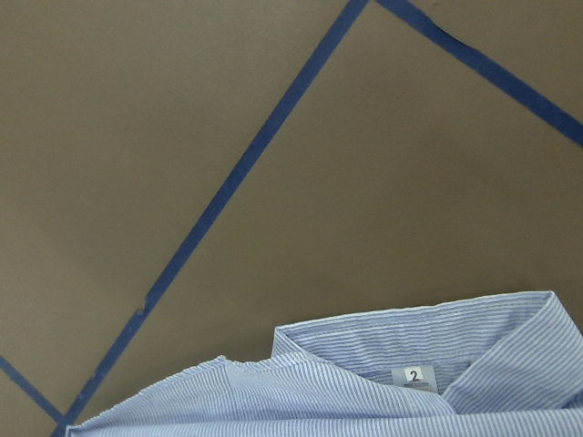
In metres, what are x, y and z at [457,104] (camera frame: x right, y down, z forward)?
(0.095, -0.065, 0.242)

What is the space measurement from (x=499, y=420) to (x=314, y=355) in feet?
0.36

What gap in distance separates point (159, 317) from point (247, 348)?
6.7cm

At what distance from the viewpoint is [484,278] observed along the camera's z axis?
24.8 centimetres

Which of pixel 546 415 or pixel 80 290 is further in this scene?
pixel 80 290

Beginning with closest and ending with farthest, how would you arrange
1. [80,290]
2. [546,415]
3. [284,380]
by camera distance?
[546,415] < [284,380] < [80,290]

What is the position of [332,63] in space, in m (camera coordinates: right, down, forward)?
(0.024, -0.094, 0.258)

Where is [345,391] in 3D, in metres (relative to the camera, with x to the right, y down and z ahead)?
(0.033, 0.110, 0.265)

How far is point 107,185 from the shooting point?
302 mm

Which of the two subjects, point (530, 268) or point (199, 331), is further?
point (199, 331)

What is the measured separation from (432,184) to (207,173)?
0.14 meters

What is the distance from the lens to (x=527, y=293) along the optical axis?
239 millimetres

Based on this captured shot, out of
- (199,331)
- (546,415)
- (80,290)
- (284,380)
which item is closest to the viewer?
(546,415)

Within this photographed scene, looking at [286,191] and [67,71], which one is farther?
[67,71]

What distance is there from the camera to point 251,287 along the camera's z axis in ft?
0.93

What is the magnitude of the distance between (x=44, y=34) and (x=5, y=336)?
0.24 m

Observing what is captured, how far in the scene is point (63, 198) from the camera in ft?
1.03

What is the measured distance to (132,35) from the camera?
28.8cm

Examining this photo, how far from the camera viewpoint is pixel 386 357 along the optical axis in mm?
265

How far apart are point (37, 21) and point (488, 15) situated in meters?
0.30

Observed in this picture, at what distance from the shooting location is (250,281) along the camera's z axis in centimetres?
28.2

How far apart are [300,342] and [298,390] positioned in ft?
0.10

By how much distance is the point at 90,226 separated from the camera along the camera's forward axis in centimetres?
30.8
